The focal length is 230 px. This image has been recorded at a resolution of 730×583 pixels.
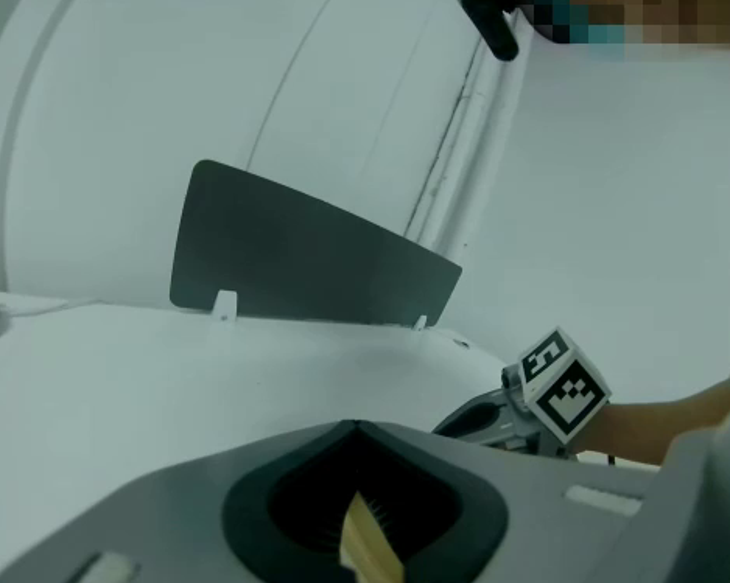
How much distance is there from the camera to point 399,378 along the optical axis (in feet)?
1.409

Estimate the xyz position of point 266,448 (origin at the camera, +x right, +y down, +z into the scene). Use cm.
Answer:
(-3.2, 5.2, 6.5)

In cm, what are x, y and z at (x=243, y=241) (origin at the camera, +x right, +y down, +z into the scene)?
(-19.2, -8.1, 34.5)

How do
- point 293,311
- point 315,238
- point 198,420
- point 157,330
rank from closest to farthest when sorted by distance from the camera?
point 198,420
point 157,330
point 315,238
point 293,311

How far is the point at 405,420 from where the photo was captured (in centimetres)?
31.8

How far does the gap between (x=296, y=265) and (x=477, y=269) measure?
76.8 centimetres

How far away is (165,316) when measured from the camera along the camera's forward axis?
0.303 m

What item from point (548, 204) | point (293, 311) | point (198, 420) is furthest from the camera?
point (548, 204)

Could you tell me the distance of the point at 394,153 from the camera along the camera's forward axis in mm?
599

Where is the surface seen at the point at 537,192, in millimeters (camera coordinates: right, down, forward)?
(675, -396, 776)

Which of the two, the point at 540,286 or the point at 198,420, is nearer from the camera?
the point at 198,420

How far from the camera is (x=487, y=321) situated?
87.9cm

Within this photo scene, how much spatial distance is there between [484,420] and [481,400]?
0.025 meters

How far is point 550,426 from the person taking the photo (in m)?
0.152

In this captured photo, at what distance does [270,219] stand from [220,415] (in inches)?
11.47

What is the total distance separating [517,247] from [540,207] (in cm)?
18.6

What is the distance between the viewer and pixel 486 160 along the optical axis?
0.765 m

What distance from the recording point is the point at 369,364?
43.9 centimetres

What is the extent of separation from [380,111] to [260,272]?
499mm

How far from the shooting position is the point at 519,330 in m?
0.803

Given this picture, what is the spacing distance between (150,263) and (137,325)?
15.1 cm

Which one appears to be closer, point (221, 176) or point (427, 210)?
point (221, 176)

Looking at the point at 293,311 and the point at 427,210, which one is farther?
the point at 427,210
